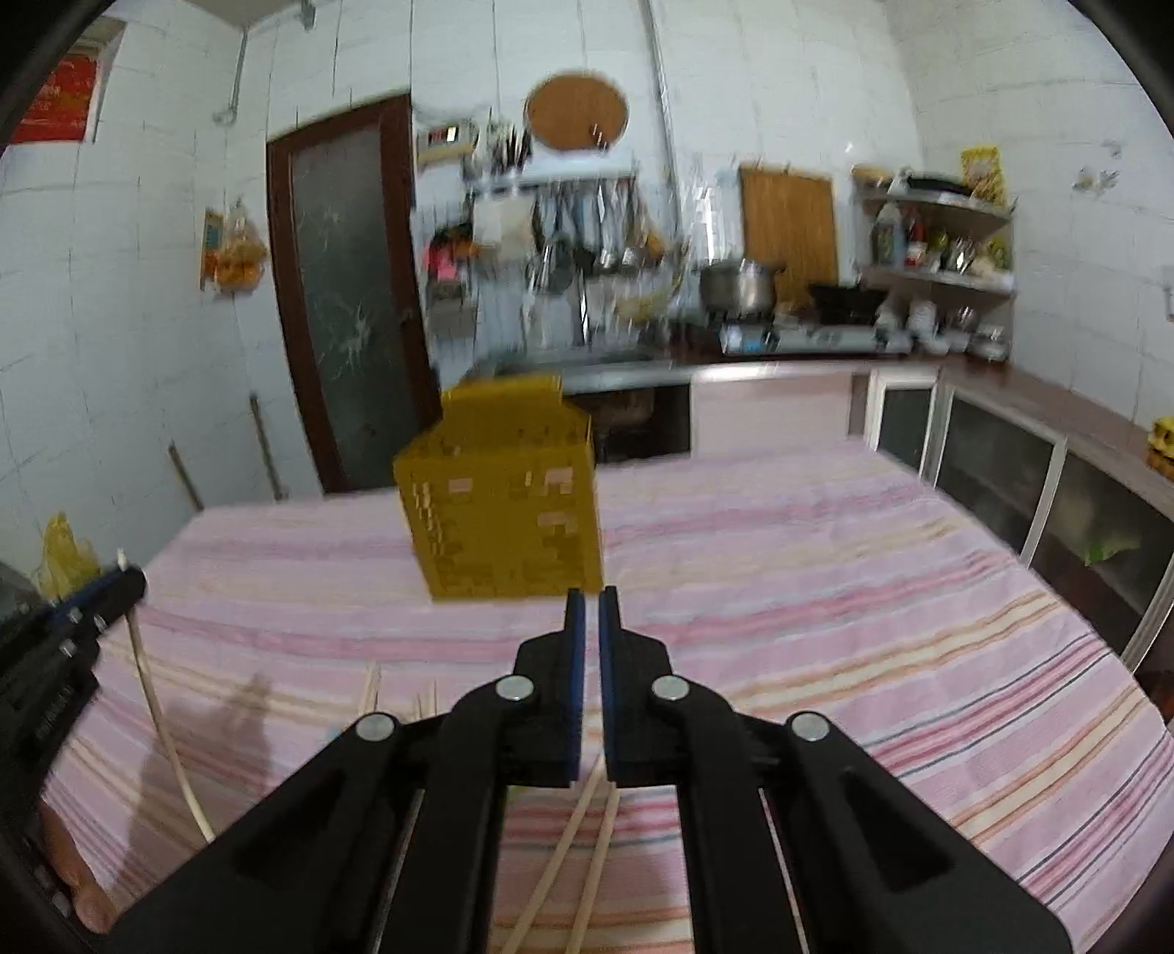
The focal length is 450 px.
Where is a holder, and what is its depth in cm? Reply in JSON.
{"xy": [507, 507], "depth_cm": 33.0}
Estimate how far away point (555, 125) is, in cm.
121.0
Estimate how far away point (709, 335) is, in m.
1.222
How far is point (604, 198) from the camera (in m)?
1.313
